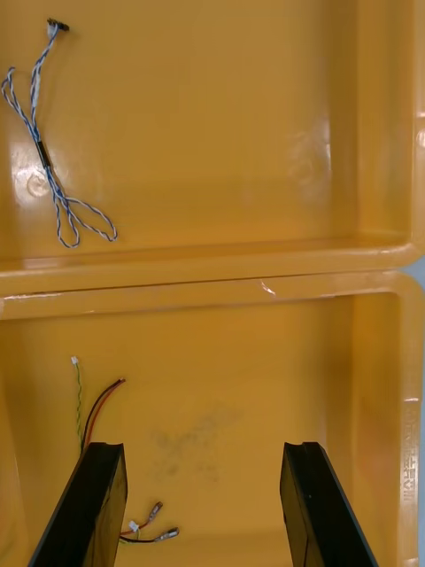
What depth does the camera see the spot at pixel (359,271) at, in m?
~0.225 m
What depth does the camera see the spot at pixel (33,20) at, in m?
~0.255 m
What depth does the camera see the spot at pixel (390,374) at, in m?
~0.248 m
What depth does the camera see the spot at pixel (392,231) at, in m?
~0.242 m
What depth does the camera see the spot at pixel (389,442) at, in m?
~0.256 m
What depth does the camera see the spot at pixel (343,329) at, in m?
~0.298 m
